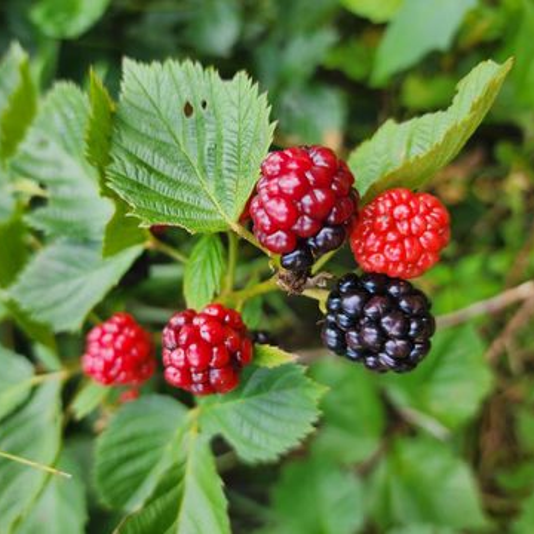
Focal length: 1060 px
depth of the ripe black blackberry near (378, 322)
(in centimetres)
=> approximately 17.8 cm
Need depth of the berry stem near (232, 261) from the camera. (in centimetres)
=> approximately 20.3 cm
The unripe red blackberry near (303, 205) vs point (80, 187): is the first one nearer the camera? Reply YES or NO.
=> YES
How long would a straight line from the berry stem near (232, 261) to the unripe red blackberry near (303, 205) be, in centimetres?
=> approximately 3.6 cm
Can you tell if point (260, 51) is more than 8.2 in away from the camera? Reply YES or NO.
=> YES
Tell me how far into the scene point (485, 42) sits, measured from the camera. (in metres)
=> approximately 0.314 m
